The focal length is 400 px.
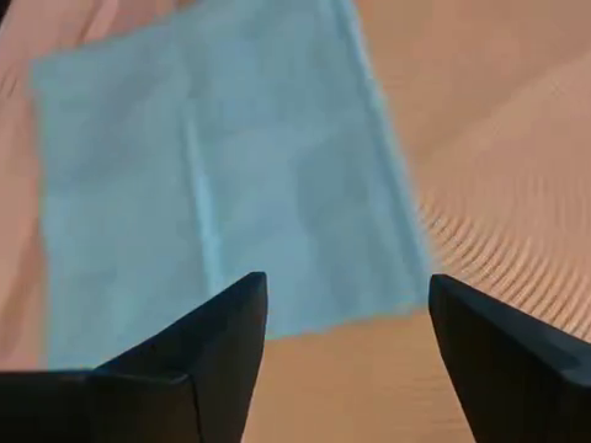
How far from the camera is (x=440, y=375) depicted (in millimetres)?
204

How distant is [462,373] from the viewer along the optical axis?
8.5cm

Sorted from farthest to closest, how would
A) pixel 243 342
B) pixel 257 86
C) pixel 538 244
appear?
pixel 257 86
pixel 538 244
pixel 243 342

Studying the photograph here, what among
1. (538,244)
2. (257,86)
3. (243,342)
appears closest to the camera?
(243,342)

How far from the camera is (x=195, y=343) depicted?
0.066 metres

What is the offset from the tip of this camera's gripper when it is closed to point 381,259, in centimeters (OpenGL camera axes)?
(3.3, -0.2, -11.4)

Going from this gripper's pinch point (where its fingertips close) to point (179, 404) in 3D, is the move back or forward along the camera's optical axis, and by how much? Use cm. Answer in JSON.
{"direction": "back", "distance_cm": 5.6}

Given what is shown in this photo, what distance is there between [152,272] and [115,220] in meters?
0.046

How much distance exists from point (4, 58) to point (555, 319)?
0.424 metres

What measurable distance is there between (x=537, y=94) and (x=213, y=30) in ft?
0.727

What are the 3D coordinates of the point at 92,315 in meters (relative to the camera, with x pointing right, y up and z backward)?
(-0.122, -0.057, -0.245)

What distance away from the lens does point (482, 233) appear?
219mm

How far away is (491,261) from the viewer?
214 millimetres

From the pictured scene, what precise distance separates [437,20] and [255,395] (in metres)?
0.261

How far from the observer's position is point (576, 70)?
0.235m

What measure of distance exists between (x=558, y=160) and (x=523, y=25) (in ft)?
0.317

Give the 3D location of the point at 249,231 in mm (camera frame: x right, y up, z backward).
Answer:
(-27, -6, -242)

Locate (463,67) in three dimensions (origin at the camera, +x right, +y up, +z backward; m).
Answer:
(0.107, 0.099, -0.249)

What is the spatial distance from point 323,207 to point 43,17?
0.283 m

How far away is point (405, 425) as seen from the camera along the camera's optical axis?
0.659ft

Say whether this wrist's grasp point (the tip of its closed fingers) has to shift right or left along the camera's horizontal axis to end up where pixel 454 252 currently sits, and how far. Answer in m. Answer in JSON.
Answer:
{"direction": "right", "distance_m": 0.074}

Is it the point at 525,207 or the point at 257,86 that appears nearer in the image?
the point at 525,207

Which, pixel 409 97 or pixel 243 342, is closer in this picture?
pixel 243 342

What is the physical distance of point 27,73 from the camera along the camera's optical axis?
313mm

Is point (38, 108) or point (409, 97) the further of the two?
point (38, 108)

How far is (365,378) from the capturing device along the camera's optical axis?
210 mm

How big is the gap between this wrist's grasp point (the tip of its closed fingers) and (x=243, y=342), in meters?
0.038
